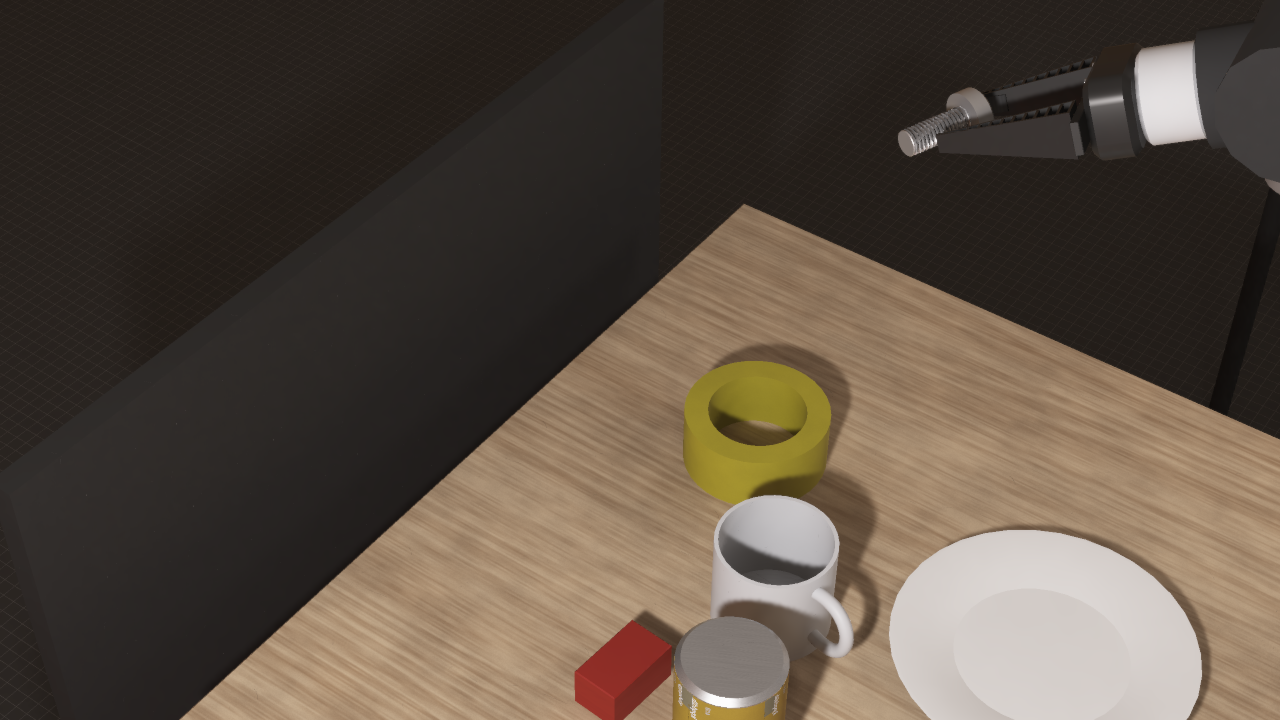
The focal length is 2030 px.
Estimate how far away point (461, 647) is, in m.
1.44
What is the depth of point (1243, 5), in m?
3.75
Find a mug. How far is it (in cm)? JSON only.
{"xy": [780, 557], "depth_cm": 147.9}
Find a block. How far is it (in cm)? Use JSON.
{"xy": [623, 672], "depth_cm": 138.1}
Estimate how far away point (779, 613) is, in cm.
139.4
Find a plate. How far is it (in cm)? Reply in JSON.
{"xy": [1042, 634], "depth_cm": 144.6}
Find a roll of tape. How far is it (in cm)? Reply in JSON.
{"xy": [763, 402], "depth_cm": 159.5}
